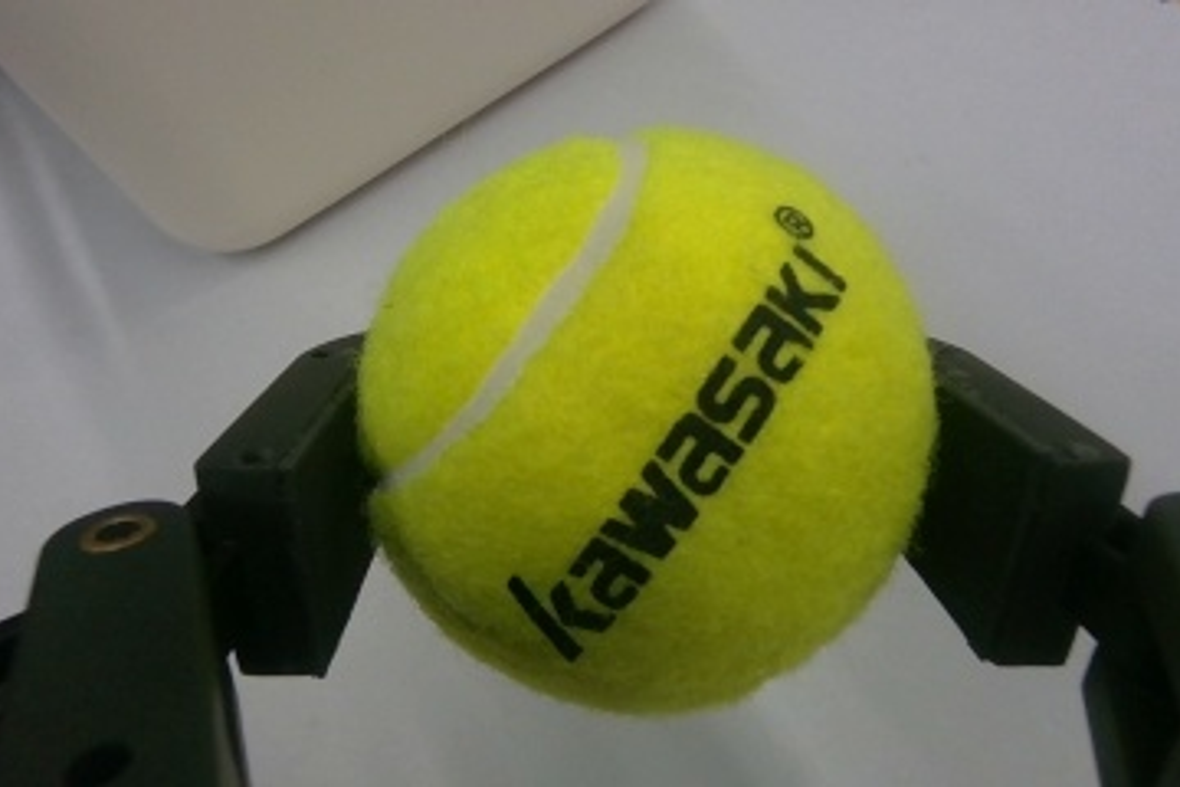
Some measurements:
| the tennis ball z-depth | 2.6 inches |
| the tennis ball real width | 2.4 inches |
